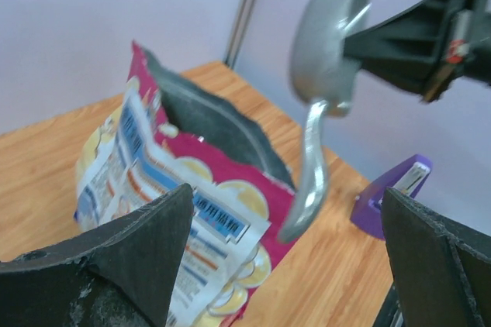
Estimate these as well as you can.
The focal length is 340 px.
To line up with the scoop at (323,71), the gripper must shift right.
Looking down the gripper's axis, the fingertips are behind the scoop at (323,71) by 9 cm.
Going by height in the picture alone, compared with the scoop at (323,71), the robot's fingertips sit lower.
